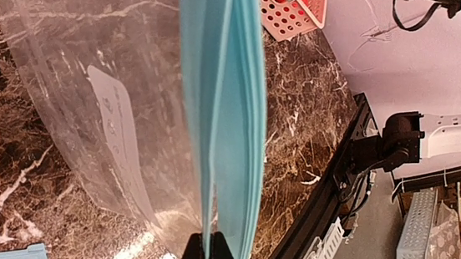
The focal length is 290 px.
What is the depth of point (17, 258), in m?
0.16
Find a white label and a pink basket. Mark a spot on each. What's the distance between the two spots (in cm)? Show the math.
White label: at (110, 91), depth ≈ 24.7 cm
Pink basket: at (288, 19), depth ≈ 39.4 cm
Difference in the image plane ≈ 23.2 cm
Depth difference = 39.4 - 24.7 = 14.7 cm
Straight-line distance = sqrt(difference in the image plane^2 + depth difference^2) = sqrt(23.2^2 + 14.7^2) = 27.5 cm
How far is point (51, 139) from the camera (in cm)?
20.4
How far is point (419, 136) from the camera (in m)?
0.35
